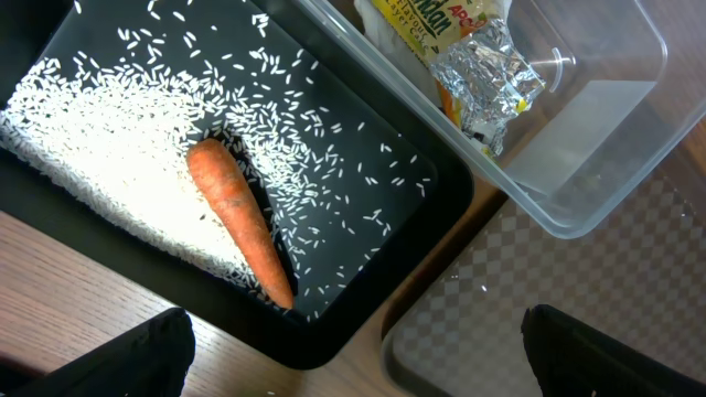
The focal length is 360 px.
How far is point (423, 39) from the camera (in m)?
0.22
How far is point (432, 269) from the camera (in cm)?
29.7
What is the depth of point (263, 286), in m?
0.26
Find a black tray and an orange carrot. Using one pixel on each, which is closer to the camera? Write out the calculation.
Black tray: at (302, 343), depth ≈ 28.3 cm
Orange carrot: at (214, 170), depth ≈ 21.8 cm
Depths: 21.8 < 28.3
Answer: orange carrot
